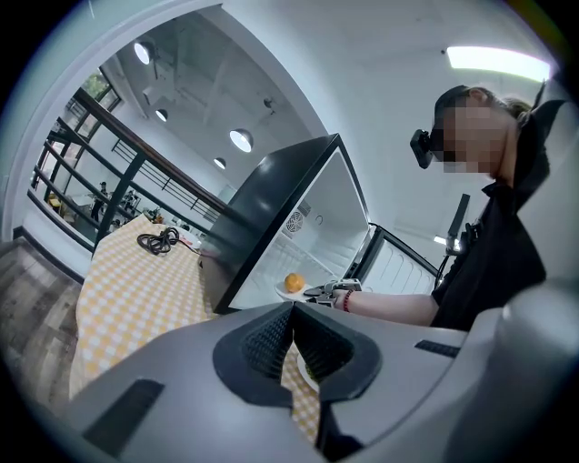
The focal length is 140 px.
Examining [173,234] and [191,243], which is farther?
[191,243]

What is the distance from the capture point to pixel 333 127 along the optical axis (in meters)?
1.224

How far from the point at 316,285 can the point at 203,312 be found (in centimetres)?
42.0

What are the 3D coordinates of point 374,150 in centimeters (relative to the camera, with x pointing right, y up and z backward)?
(137.5, 132.8, -184.8)

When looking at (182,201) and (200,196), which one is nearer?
(200,196)

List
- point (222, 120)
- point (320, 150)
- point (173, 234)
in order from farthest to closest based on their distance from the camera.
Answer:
1. point (222, 120)
2. point (173, 234)
3. point (320, 150)

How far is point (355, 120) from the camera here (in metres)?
1.438

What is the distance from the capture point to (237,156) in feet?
12.592

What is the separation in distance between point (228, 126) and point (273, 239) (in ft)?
13.592

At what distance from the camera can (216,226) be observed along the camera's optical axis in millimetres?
448

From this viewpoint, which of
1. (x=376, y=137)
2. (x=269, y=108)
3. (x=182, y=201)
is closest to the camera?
(x=376, y=137)

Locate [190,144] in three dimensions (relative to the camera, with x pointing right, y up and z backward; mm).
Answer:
(-3358, 2974, -3618)

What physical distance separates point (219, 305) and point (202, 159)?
525.9cm

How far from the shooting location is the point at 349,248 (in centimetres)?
52.6

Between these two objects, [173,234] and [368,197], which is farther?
[368,197]

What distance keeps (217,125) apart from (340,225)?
4.254 meters

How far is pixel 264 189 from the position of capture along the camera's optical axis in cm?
34.1

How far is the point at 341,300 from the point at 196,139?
17.714 feet

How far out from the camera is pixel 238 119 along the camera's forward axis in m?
2.626

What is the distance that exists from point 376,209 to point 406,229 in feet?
6.358

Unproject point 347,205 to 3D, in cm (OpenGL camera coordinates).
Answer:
(20.7, 9.5, -46.4)

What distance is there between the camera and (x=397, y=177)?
2.377 metres

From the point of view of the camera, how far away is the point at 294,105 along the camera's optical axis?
105.4cm
